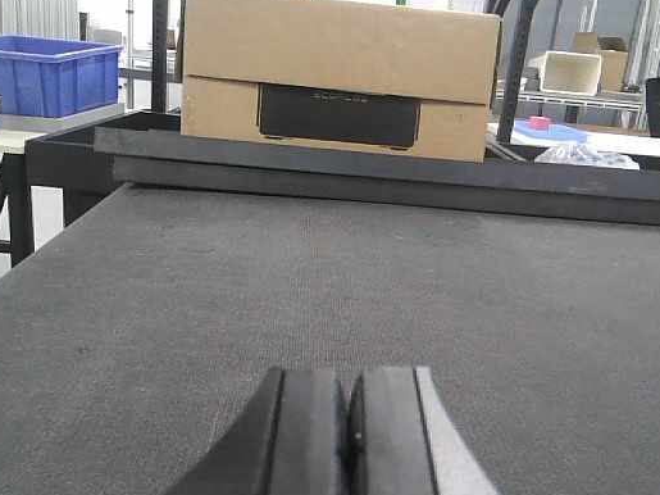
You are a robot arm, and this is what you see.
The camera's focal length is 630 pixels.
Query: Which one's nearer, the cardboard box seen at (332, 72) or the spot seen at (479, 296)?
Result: The spot seen at (479, 296).
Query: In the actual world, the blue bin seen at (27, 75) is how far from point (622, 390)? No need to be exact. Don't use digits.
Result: Fifty-four inches.
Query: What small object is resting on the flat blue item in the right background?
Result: A small pink object is resting on the flat blue item.
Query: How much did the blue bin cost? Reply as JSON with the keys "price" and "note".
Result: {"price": null, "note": "The photo can't show what the blue bin cost."}
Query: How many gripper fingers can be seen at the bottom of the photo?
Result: Two fingers
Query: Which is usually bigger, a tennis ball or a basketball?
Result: A basketball
